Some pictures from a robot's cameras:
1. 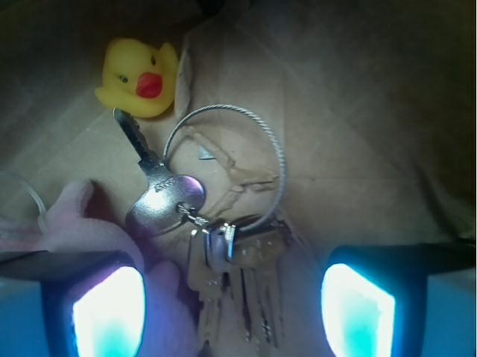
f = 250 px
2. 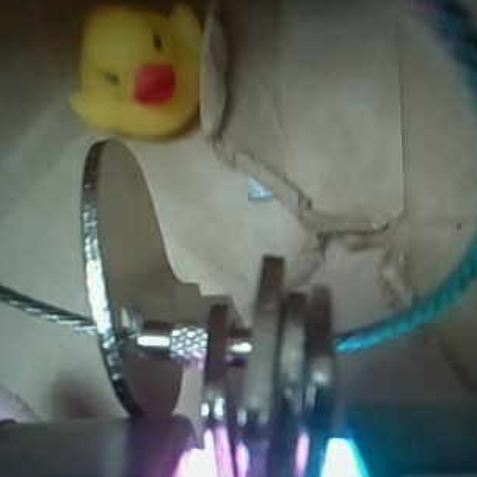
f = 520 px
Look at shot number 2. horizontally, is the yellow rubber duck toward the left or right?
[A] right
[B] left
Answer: B
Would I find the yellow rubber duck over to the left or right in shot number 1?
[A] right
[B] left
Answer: B
